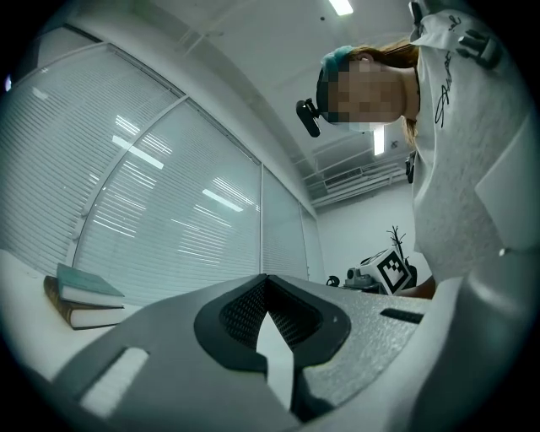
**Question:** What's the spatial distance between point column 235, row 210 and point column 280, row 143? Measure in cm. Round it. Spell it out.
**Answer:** two hundred twelve centimetres

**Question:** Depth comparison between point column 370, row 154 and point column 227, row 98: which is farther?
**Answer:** point column 370, row 154

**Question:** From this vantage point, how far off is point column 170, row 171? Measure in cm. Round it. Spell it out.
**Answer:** sixty-two centimetres

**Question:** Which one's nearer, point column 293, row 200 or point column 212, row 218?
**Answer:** point column 212, row 218

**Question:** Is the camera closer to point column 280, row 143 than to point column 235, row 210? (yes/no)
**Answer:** no

